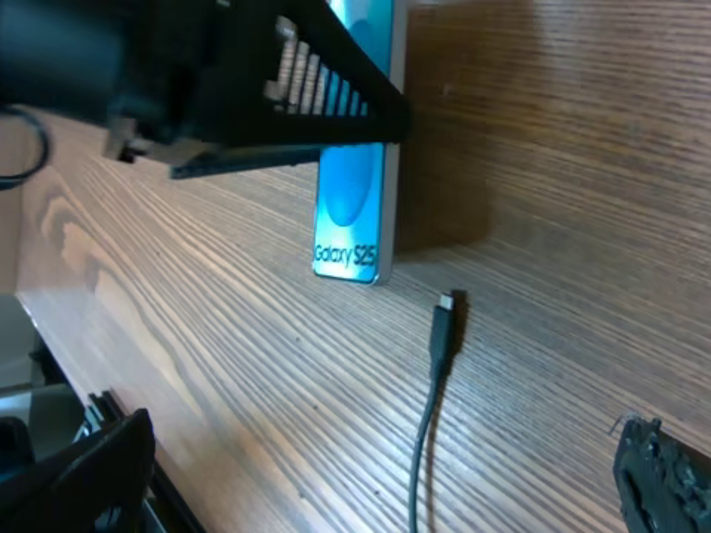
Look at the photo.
The connector located at (x=445, y=320) has a depth from the camera of 21.8 cm.
Relative to the camera, the point at (x=139, y=228) is deeper than the point at (x=359, y=96) by 28.3 cm.
From the viewpoint of this photo, the point at (x=206, y=406) is 38.3 cm away.
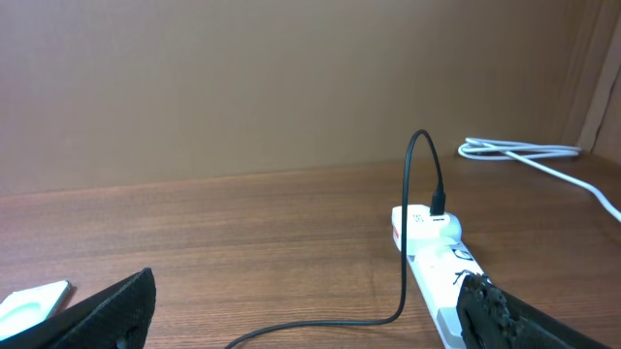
The point at (x=179, y=283) has a depth from the camera of 36.8 cm.
Relative to the camera, the point at (x=206, y=249) is deeper than the charger located at (x=423, y=229) by 8.9 cm.
From the viewpoint of this photo, the point at (x=21, y=94) is 55.7 cm away.
